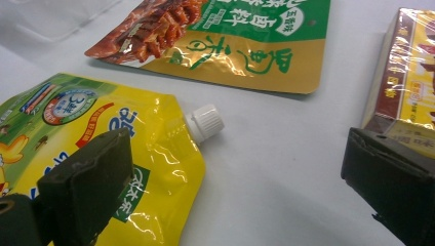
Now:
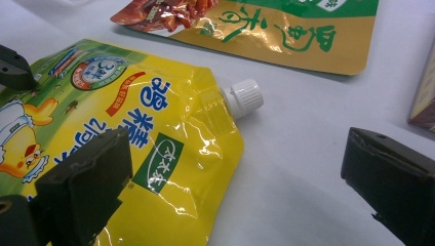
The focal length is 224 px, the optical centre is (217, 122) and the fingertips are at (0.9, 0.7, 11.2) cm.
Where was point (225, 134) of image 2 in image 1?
[188, 159]
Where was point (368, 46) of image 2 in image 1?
[321, 66]
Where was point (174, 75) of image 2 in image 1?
[142, 104]
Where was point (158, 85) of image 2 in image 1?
[126, 115]
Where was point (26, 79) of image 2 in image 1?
out of view
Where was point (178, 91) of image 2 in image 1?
[144, 120]
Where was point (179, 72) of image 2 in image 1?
[146, 100]
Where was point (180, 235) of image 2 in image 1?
out of view
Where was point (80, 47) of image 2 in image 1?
[53, 82]
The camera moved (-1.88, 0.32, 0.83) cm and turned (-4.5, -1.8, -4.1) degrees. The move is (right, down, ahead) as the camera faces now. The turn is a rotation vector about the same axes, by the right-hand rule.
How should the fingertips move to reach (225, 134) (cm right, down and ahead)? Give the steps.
Match in image 1: (188, 159)
Lens distortion: small
Corrected for the turn = (188, 159) rotated by (4.5, 1.8, 4.1) degrees = (193, 139)
Disparity in x = 193 - 225 = -32 px
Pixels from centre = 193 - 217 = -24 px
Depth = (focal length · move right - pixels from centre · move ahead) / disparity = (224 · (-1.88) - (-24) · 0.83) / (-32) = (-421.12 - (-19.92)) / (-32) = -401.2 / (-32) = 12.5 cm
Right of the camera = (x - centre x) · depth / focal length = (225 - 217) · 12.5 / 224 = 0.4 cm
Down from the camera = (y - centre y) · depth / focal length = (134 - 122) · 12.5 / 224 = 0.7 cm
From the fingertips = (right, down, depth) - fingertips = (0.4, 0.7, 12.5) - (0.9, 0.7, 11.2) = (-0.5, 0.0, 1.3) cm
Would the fingertips close on that exact spot? maybe
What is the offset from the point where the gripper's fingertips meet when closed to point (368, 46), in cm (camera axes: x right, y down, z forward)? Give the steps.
Match in image 1: (321, 66)
Lens distortion: small
Corrected for the turn = (321, 66) rotated by (4.5, 1.8, 4.1) degrees = (337, 54)
Disparity in x = 337 - 368 = -31 px
Pixels from centre = 337 - 217 = 120 px
Depth = (focal length · move right - pixels from centre · move ahead) / disparity = (224 · (-1.88) - 120 · 0.83) / (-31) = (-421.12 - 99.6) / (-31) = -520.72 / (-31) = 16.8 cm
Right of the camera ≈ 11.5 cm
Down from the camera ≈ -5.8 cm
From the fingertips = (right, down, depth) - fingertips = (11.5, -5.8, 16.8) - (0.9, 0.7, 11.2) = (10.6, -6.5, 5.6) cm
Would the fingertips close on that exact spot? no
